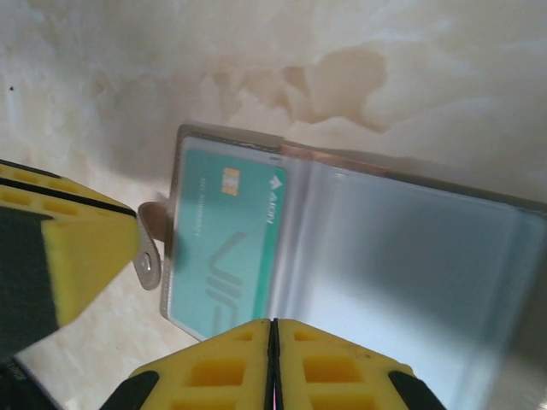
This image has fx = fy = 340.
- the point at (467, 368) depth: 9.9 cm
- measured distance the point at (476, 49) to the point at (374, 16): 3.3 cm
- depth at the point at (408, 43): 10.5 cm
